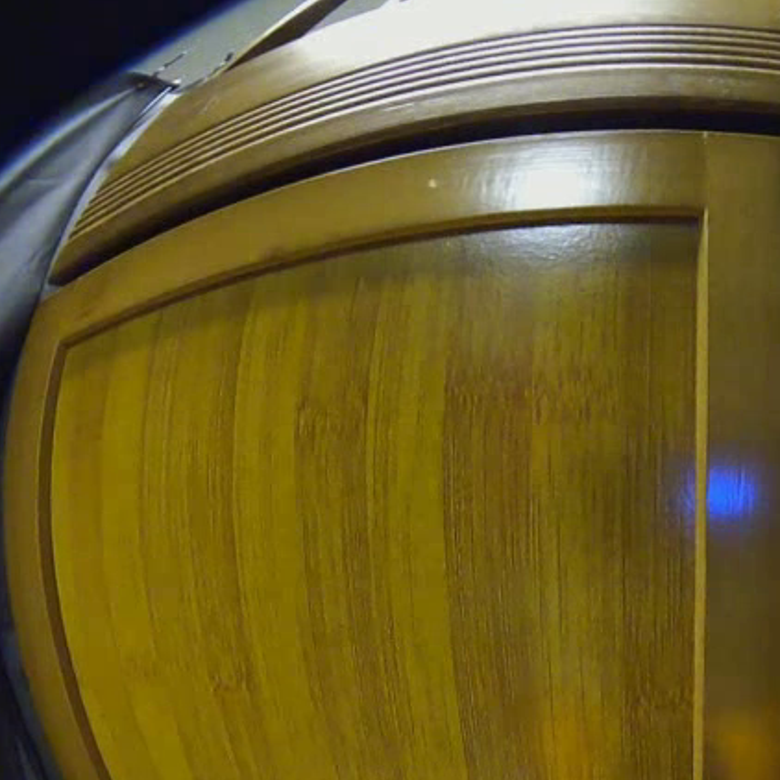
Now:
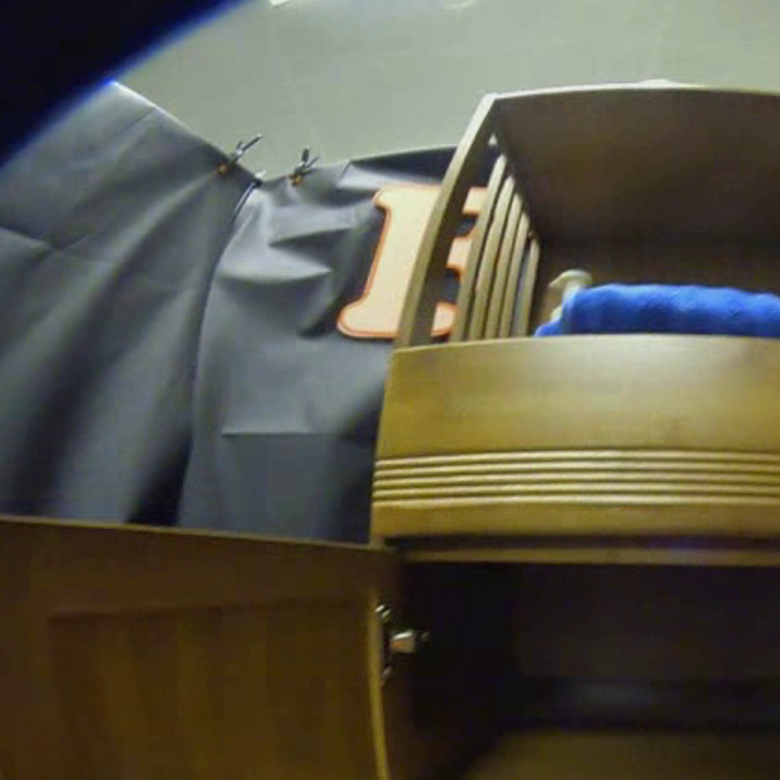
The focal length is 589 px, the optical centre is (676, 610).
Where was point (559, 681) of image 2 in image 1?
hidden
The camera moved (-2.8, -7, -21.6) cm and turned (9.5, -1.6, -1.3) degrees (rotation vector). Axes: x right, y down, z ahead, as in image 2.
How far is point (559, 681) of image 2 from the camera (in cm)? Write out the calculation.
Same point in image 1: hidden, so can't triangulate
Depth by eye ≈ 63.5 cm
